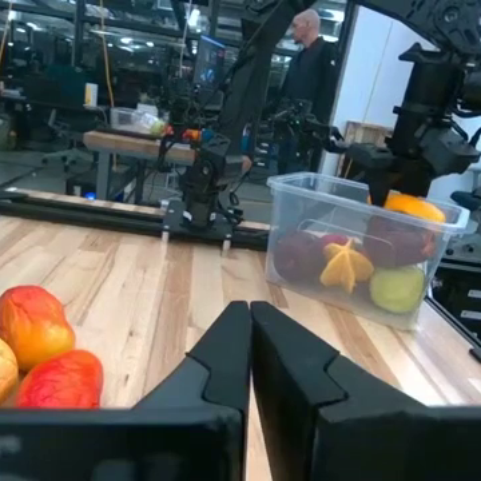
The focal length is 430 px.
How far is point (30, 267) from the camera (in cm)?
57.0
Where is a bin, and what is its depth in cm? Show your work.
Position in the image: (388, 242)
Opposite edges: (270, 230), (435, 268)
Size in the image = √((435 - 270)² + (268 - 230)²) = 169 px
True size ≈ 21.7 cm
Depth = focal length · true size / size in the image = 430 · 21.7 / 169 = 55.2 cm
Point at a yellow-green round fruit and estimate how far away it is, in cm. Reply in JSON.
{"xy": [396, 286], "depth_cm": 55.1}
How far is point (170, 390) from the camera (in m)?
0.063
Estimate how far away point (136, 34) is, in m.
4.229
